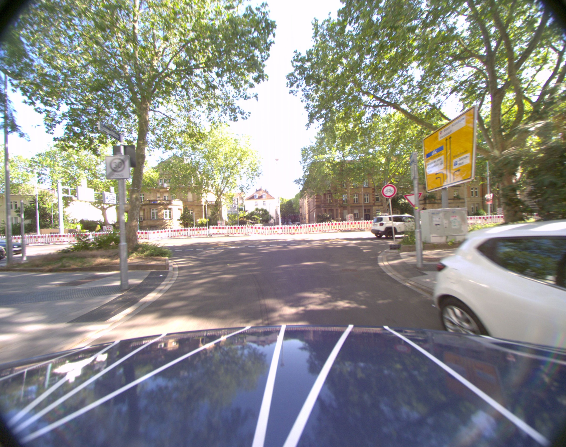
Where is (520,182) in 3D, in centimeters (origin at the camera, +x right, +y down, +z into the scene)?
(567, -103, 478)

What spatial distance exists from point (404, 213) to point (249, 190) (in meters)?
34.9

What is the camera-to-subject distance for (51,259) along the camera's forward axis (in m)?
8.67

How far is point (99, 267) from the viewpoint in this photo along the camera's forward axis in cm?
729

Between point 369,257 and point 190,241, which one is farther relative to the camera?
point 190,241

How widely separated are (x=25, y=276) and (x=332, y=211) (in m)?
43.4

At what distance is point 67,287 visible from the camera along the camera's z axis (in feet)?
19.1

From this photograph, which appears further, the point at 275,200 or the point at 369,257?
the point at 275,200

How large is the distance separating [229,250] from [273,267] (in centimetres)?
610

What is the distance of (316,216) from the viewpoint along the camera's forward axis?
43570mm

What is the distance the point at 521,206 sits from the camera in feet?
16.3

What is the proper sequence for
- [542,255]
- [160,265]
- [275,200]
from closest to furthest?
[542,255] → [160,265] → [275,200]

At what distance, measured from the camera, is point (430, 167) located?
11039 millimetres

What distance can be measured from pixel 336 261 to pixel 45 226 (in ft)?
186

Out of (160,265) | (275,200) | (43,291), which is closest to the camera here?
(43,291)

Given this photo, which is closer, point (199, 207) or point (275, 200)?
point (199, 207)

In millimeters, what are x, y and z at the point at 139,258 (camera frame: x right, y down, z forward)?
(-6007, 1364, 8234)

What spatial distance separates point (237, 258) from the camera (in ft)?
31.5

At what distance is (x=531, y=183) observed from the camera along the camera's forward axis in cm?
448

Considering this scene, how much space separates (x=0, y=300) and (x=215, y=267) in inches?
202

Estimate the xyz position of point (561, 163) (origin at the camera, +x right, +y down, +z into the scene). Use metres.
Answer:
(5.44, -1.22, 3.90)

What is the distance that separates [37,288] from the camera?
18.7 ft

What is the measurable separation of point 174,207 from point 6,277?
125ft
